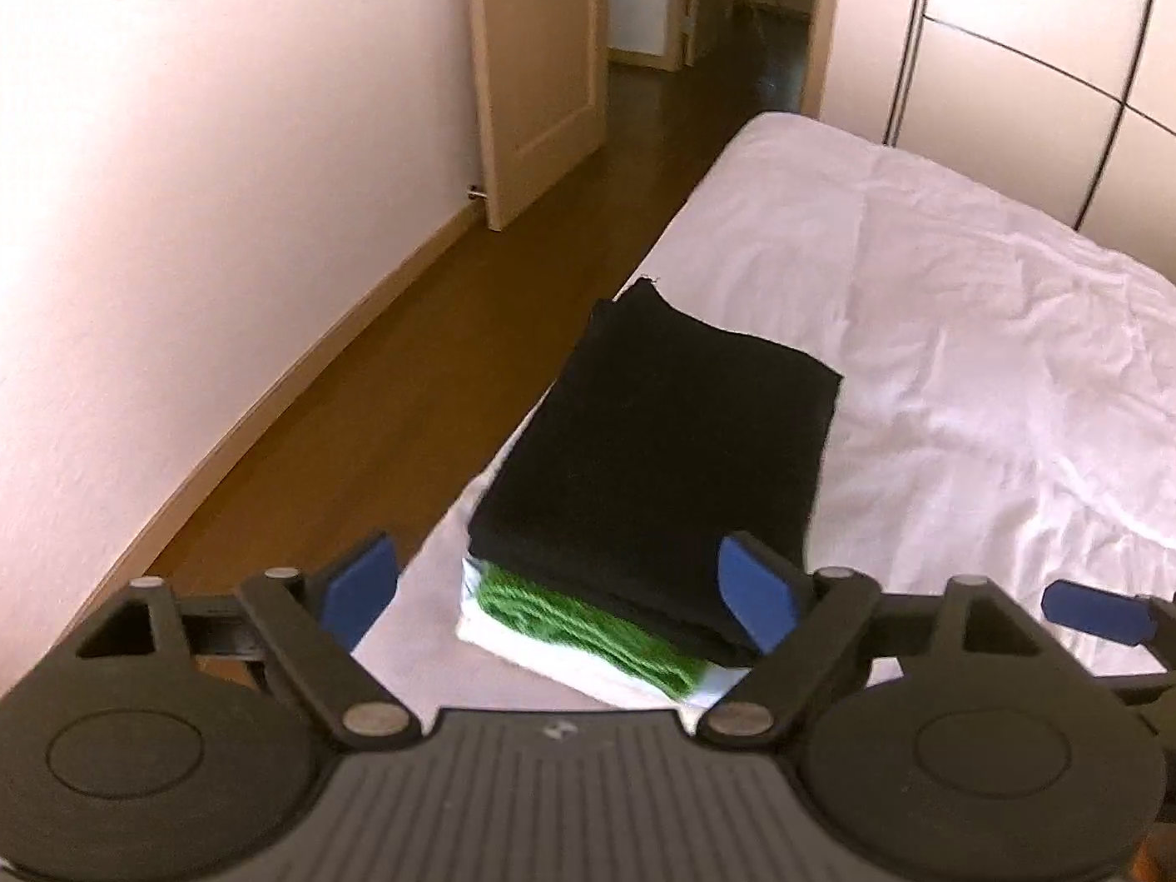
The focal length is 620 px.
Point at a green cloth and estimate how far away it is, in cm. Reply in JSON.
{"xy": [534, 612], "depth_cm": 37.0}
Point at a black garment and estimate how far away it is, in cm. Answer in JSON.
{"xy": [678, 431], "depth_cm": 39.7}
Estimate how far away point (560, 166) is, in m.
2.007
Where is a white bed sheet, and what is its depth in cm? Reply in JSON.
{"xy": [1034, 420], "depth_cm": 58.8}
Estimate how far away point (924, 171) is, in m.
1.050
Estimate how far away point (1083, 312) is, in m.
0.773
